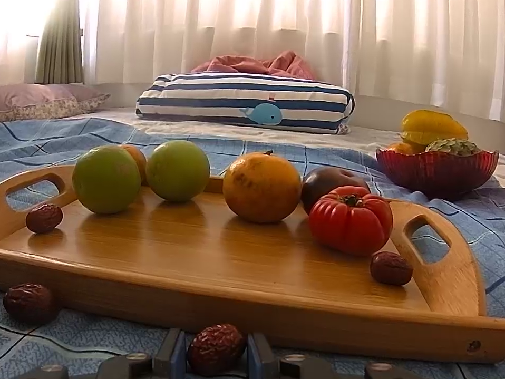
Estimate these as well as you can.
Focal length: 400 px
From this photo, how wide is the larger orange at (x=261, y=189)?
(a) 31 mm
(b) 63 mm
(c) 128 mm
b

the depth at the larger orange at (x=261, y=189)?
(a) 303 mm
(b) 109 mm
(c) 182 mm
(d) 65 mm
a

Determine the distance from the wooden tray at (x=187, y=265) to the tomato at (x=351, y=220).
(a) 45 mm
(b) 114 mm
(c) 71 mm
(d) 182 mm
b

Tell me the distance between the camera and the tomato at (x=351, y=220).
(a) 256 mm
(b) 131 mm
a

